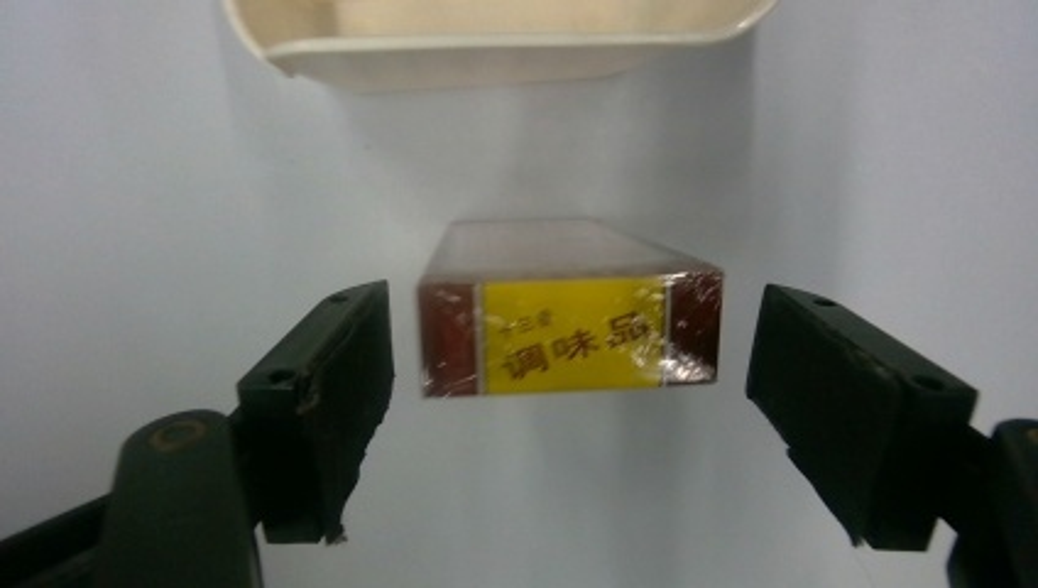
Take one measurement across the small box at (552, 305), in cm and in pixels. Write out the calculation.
True span: about 5.7 cm
Opposite edges: (419, 311), (720, 298)
Apparent span = sqrt((720 - 419)^2 + (311 - 298)^2) = 301 px
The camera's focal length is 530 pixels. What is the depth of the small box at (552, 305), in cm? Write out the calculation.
Depth = focal length * true span / apparent span = 530 * 5.7 / 301 = 10.0 cm
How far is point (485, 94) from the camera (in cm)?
20.8
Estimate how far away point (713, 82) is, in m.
0.213
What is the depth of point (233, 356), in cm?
22.1
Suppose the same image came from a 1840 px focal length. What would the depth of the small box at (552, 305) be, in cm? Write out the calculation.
Depth = focal length * true span / apparent span = 1840 * 5.7 / 301 = 34.8 cm
